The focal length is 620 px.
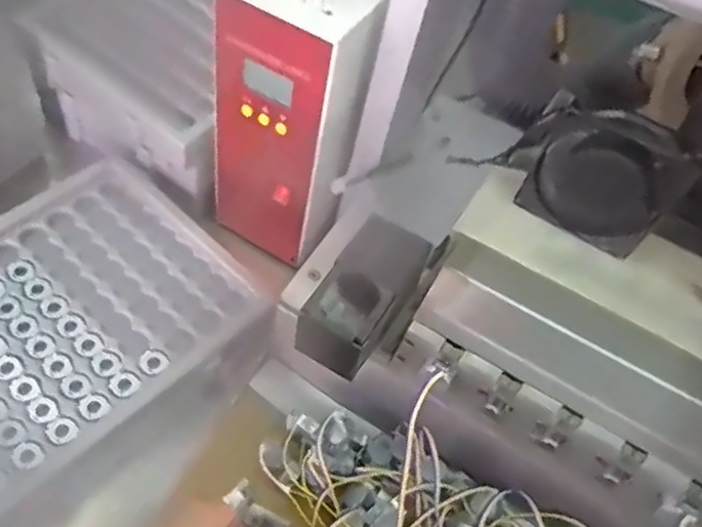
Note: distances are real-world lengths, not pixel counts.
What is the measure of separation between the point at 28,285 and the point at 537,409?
506 millimetres

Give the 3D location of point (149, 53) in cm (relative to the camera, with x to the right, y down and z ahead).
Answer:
(-27.5, -28.2, 84.1)

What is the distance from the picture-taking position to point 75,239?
0.67 m

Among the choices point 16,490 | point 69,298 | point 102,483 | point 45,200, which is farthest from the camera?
point 45,200

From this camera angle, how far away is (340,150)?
0.61 m

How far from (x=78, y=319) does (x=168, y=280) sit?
104 millimetres

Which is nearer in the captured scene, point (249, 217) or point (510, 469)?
point (510, 469)

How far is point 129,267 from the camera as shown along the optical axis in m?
0.66

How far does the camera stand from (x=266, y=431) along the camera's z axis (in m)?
0.56

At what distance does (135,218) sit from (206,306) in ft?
0.45

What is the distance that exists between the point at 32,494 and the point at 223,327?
0.24m

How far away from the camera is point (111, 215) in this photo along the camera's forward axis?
27.21 inches

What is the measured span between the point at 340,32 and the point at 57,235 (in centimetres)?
38.7

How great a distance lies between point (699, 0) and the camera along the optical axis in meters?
0.41

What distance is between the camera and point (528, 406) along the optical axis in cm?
45.3

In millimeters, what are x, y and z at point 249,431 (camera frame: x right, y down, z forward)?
(-95, 157, 564)

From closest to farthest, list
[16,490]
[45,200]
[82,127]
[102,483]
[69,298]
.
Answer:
[16,490] < [102,483] < [69,298] < [45,200] < [82,127]

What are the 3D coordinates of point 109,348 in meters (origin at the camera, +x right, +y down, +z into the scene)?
(-0.243, 0.084, 0.594)

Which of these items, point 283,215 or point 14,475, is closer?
point 14,475

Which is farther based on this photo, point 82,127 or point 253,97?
point 82,127

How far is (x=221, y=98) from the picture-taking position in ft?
2.00

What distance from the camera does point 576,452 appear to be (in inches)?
18.21

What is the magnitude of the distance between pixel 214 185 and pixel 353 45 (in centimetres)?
25.5
